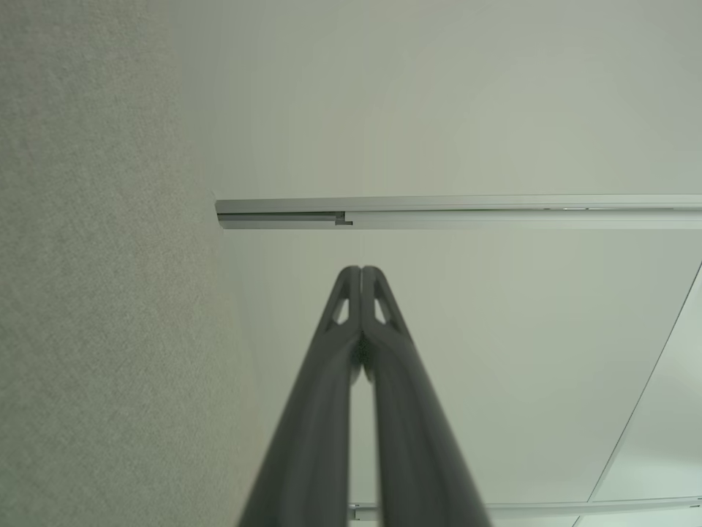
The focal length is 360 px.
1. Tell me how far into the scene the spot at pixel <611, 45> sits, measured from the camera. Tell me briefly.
I'd estimate 53.3 centimetres.
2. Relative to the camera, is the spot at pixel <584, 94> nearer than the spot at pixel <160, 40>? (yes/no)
No
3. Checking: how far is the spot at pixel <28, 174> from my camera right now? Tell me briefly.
Somewhere near 17.2 centimetres.
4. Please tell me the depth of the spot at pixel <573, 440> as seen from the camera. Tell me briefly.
About 100.6 centimetres.
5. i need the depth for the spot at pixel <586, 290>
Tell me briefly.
It's 76.3 centimetres away.
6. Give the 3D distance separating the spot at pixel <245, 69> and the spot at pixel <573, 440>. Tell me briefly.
124.1 centimetres
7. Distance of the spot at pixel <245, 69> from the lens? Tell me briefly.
That's 58.6 centimetres.
